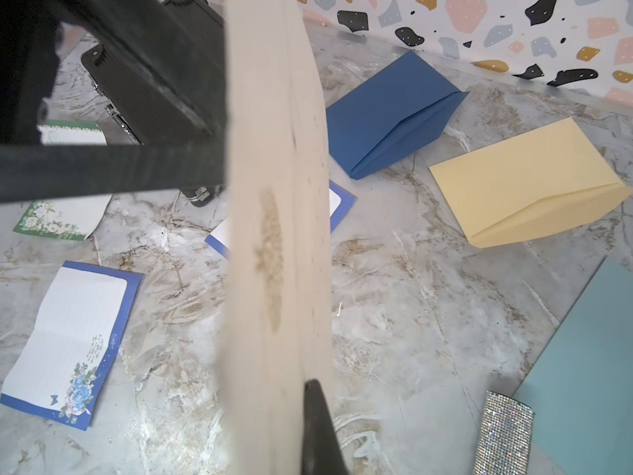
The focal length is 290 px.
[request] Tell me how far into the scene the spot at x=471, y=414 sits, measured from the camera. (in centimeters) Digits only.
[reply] 31.7
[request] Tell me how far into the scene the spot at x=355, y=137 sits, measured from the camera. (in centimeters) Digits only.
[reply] 42.6
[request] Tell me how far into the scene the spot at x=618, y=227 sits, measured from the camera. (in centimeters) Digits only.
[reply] 37.5
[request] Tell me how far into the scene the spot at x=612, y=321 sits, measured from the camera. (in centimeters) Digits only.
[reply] 34.0
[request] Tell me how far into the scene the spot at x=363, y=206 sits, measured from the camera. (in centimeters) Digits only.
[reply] 39.6
